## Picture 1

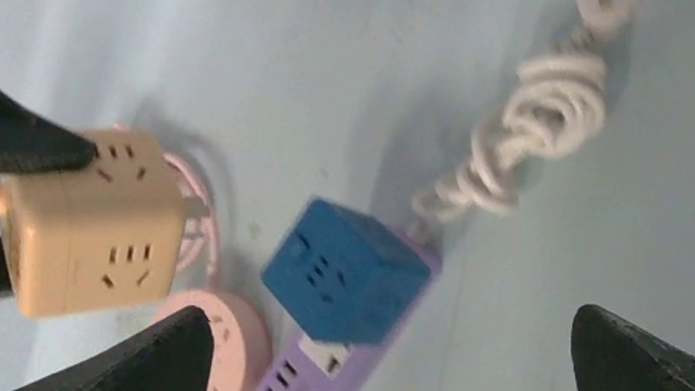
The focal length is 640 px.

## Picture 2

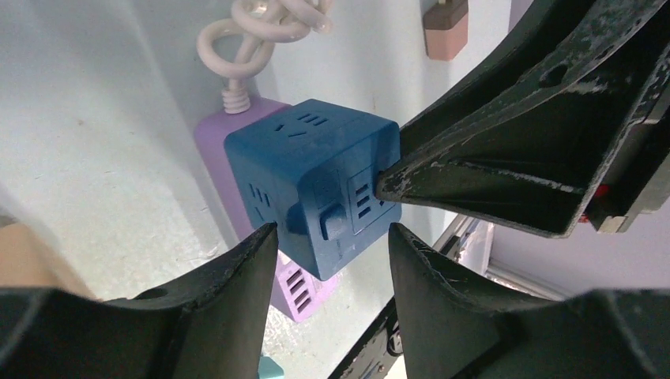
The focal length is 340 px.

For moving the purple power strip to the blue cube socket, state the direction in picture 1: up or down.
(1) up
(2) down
(1) up
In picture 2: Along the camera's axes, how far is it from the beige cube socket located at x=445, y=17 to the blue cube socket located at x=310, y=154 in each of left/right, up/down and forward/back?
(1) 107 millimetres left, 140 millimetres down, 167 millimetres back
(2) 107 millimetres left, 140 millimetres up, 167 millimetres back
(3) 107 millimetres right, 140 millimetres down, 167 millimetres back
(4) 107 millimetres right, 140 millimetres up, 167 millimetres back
(1) 107 millimetres left, 140 millimetres down, 167 millimetres back
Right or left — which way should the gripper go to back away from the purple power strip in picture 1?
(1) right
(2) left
(1) right
